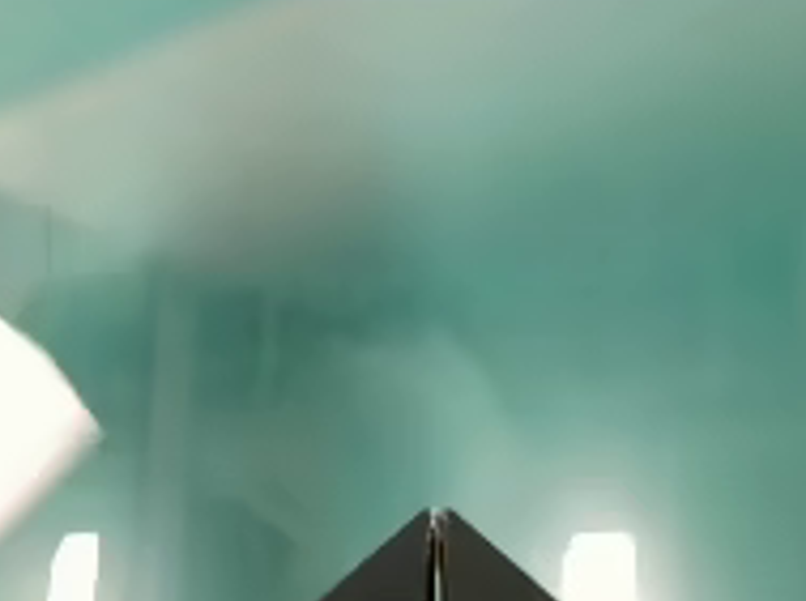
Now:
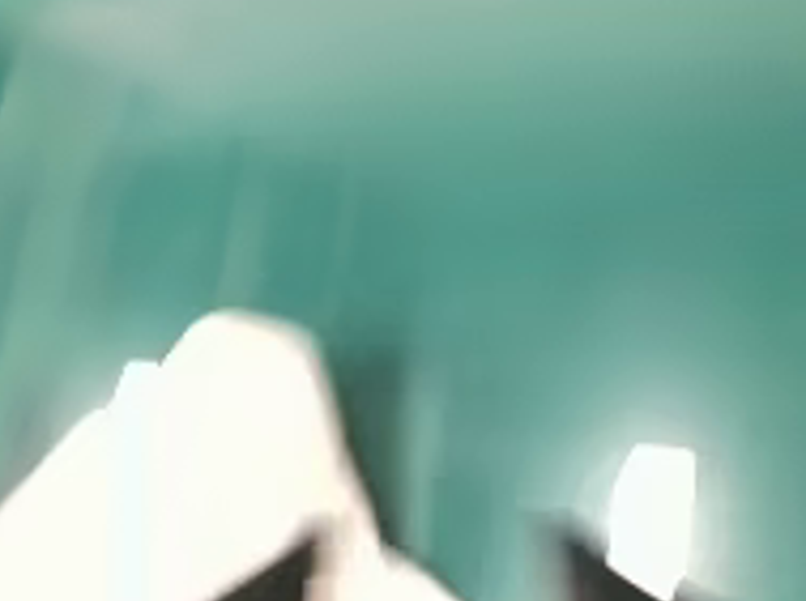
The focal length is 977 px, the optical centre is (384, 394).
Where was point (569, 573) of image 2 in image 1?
on the gripper
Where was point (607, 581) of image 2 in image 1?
on the gripper
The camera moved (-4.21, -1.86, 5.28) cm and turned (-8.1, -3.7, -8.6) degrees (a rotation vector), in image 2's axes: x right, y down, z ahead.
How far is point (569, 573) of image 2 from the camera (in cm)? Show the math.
In image 1: it moves with the camera, so can't triangulate
Estimated depth ≈ 14.3 cm
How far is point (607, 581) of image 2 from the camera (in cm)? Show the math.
In image 1: it moves with the camera, so can't triangulate
Estimated depth ≈ 13.4 cm
